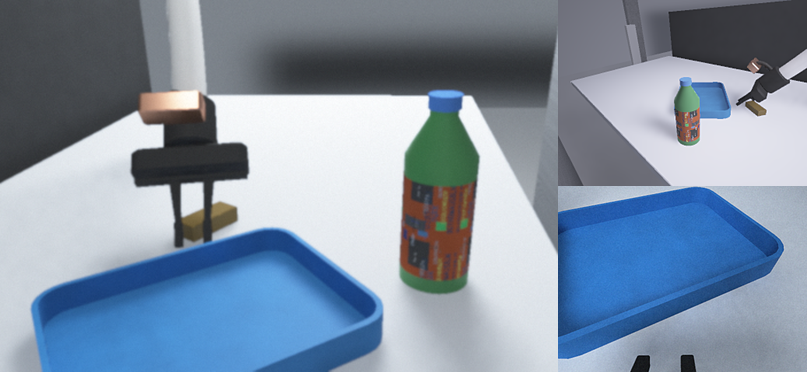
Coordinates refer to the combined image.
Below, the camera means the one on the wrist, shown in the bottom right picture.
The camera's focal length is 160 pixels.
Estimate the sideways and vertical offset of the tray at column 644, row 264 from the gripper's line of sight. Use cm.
3.3 to the left, 7.4 up

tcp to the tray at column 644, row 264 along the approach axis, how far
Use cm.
8.3

